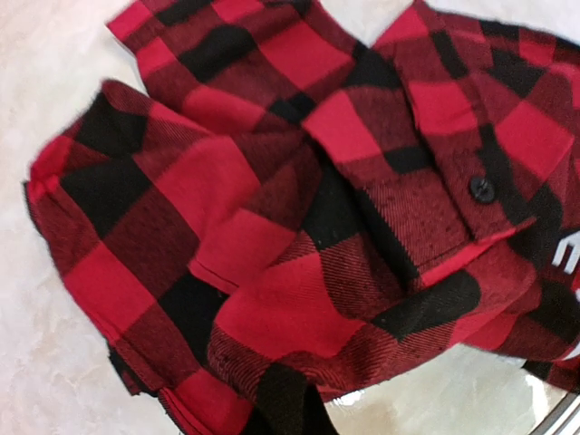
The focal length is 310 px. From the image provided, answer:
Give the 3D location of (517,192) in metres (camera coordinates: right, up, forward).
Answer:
(0.103, 0.009, 0.111)

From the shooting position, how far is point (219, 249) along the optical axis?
12.1cm

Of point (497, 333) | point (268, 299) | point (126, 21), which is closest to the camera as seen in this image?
point (268, 299)

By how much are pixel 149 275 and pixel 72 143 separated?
79 mm

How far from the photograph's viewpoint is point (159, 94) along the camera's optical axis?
154 mm

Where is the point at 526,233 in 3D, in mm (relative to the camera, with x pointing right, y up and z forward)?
(107, -9, 110)

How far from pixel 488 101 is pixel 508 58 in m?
0.093

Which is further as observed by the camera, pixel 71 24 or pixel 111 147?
pixel 71 24

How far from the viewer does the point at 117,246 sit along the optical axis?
129 mm

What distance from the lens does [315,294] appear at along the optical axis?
4.12 inches

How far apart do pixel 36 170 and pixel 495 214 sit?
0.713ft

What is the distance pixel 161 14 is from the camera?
15.7cm

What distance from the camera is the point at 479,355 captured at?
144 millimetres

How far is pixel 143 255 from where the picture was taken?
5.13 inches

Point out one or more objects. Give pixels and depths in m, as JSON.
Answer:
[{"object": "plaid shirt", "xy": [298, 208], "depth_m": 0.124}]

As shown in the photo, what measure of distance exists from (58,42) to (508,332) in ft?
1.154

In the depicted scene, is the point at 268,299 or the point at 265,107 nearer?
the point at 268,299

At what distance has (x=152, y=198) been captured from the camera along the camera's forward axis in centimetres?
12.9
